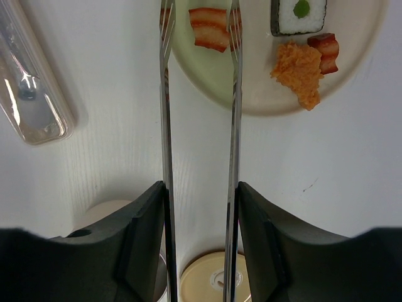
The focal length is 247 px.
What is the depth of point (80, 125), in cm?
25.2
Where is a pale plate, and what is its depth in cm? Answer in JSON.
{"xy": [251, 94], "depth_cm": 25.1}
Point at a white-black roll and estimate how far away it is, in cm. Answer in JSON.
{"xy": [299, 16], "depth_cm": 20.7}
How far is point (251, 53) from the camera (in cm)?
23.8
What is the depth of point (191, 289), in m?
0.33
